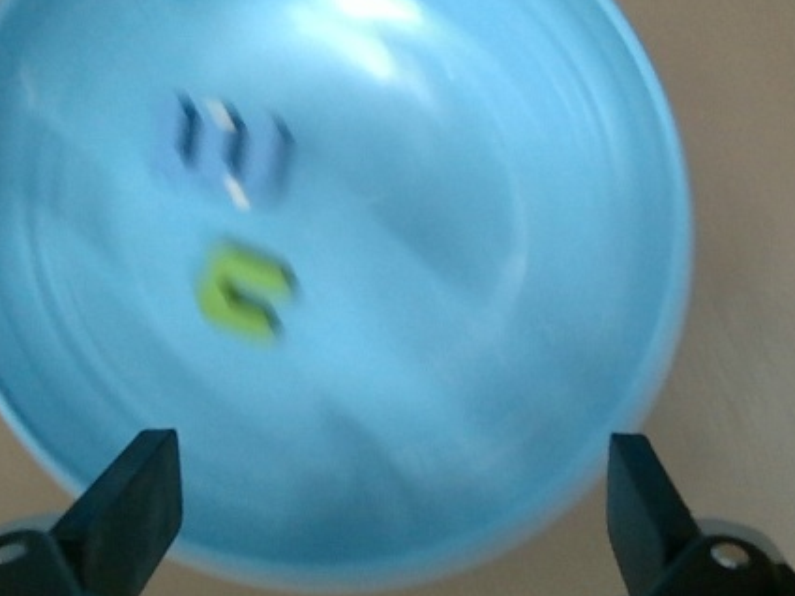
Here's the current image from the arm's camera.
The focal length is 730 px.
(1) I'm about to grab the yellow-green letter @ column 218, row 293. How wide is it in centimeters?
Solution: 2 cm
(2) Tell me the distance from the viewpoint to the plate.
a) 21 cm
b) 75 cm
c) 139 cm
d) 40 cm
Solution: a
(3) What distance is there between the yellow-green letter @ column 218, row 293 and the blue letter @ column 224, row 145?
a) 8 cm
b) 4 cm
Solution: b
